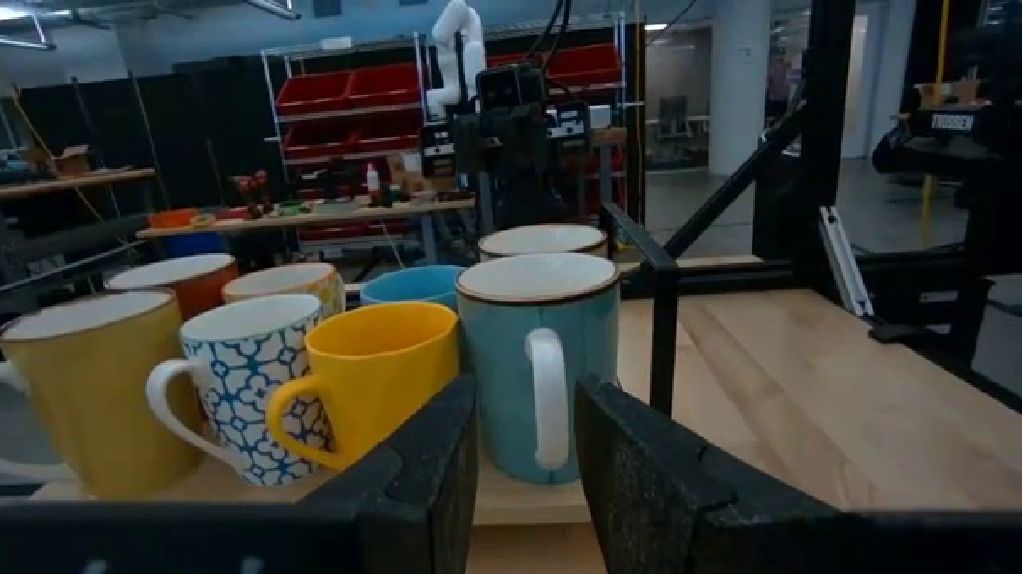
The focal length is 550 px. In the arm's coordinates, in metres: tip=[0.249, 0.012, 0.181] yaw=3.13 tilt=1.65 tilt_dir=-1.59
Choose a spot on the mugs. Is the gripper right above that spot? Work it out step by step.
Mugs: at (370, 380)
Spot straight below the gripper: below the picture
Gap right in the picture: about -0.075 m
Gap up in the picture: about 0.161 m
Picture right, in the arm's axes = (cos(yaw), sin(yaw)) = (cos(3.13), sin(3.13)) = (-1.000, 0.012)
Picture up, in the arm's axes = (-sin(yaw), cos(yaw)) = (-0.012, -1.000)
Move = gap right * picture right + gap up * picture up = -0.075 * (-1.000, 0.012) + 0.161 * (-0.012, -1.000) = (0.073, -0.162) m
Goal = tip + move = (0.249, 0.012) + (0.073, -0.162) = (0.322, -0.150) m
Length of the move = sqrt(0.073^2 + (-0.162)^2) = 0.178 m
Lined up (within 0.02 m)? 0.178 >= 0.02, so no
